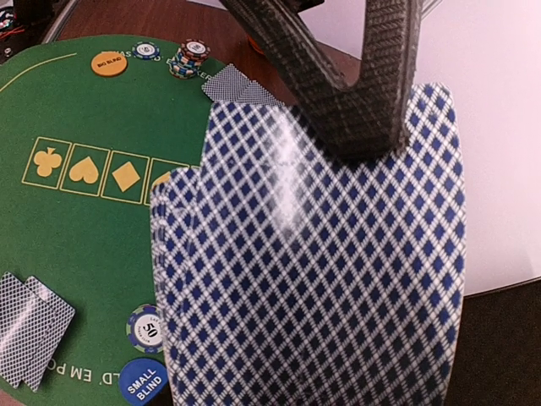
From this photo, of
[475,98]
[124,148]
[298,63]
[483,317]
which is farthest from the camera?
[475,98]

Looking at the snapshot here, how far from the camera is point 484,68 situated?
44.3cm

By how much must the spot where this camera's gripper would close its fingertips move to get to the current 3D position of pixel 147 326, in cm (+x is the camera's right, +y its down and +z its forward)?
(-10.4, 4.7, 11.0)

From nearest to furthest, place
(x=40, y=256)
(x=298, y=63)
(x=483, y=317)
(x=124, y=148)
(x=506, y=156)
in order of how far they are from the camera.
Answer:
1. (x=298, y=63)
2. (x=40, y=256)
3. (x=124, y=148)
4. (x=483, y=317)
5. (x=506, y=156)

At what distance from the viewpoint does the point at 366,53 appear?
0.174 ft

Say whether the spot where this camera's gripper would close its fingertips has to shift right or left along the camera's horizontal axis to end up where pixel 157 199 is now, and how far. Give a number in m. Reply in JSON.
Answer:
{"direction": "left", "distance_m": 0.030}

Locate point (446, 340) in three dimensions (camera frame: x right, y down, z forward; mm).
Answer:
(35, 29, 47)

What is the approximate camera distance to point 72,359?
0.575ft

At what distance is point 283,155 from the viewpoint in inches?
2.56

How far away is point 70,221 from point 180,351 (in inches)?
9.39

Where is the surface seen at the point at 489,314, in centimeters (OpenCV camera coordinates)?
(30.5, 16.0, 30.5)

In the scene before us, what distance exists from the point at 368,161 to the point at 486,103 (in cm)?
59.4

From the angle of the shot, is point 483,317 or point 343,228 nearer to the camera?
point 343,228

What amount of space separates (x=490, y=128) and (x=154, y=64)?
60.2 centimetres

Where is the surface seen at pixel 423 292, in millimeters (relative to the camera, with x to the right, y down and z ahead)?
(31, 19, 52)

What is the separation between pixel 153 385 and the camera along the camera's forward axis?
7.78 inches

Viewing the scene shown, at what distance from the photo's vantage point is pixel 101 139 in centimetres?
26.7

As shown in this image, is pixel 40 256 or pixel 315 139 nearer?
pixel 315 139

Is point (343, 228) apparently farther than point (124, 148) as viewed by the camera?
No

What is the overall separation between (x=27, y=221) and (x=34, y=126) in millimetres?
109

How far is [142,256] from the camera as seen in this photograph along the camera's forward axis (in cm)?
24.6

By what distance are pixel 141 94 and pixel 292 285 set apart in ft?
1.11

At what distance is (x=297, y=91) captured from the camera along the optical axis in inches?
2.46

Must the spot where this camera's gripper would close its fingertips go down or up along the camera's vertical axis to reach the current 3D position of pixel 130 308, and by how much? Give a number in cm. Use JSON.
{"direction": "down", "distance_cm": 4.0}

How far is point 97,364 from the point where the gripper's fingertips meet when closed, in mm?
197

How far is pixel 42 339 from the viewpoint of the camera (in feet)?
0.53

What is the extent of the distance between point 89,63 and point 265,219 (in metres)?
0.38
